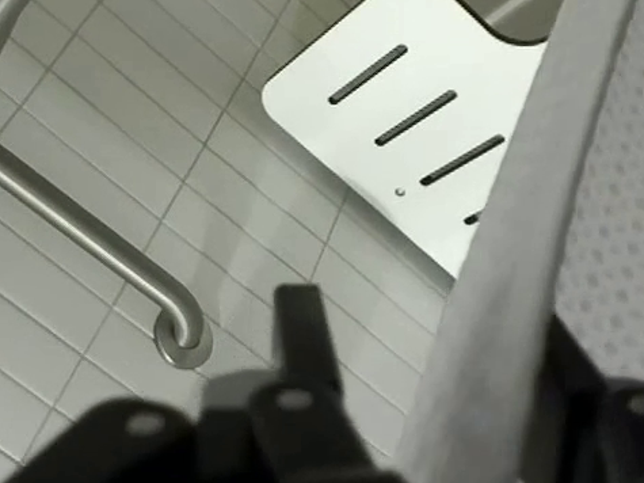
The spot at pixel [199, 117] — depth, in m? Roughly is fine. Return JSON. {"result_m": 1.4}
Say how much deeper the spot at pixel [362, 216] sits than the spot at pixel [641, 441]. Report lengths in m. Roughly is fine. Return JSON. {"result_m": 1.4}
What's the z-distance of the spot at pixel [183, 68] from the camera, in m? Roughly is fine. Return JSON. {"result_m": 1.4}
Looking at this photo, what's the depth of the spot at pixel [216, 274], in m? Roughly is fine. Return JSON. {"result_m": 1.4}
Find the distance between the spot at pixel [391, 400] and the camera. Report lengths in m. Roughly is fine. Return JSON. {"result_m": 1.5}
